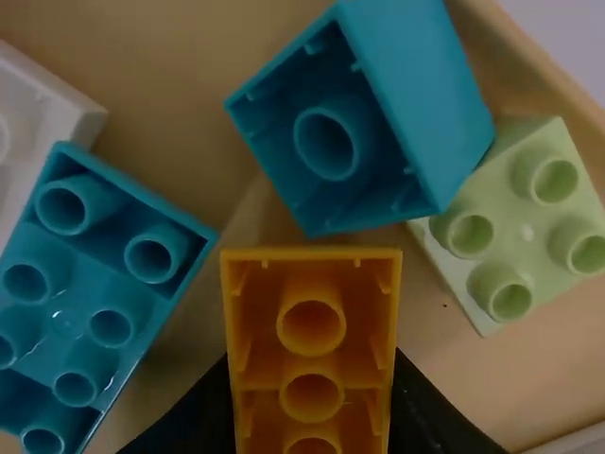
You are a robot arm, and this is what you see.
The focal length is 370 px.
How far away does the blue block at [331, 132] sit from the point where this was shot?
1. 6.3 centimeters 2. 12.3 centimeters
1. 6.3 centimeters
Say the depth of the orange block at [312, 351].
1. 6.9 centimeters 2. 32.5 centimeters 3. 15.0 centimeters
1. 6.9 centimeters
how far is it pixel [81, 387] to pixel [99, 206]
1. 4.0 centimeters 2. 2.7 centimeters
1. 4.0 centimeters
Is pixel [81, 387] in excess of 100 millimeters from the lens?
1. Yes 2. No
2. No
